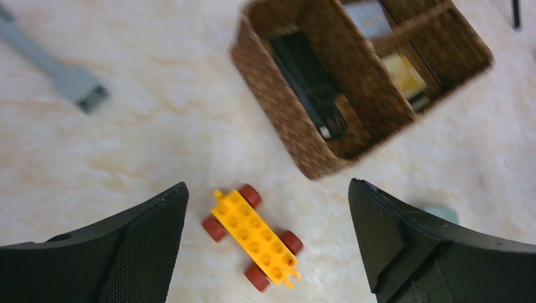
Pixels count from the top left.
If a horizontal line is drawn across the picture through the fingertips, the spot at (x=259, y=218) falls below it.
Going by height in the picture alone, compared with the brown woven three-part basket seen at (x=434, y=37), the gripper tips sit lower.
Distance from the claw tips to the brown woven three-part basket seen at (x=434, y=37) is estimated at 0.36 m.
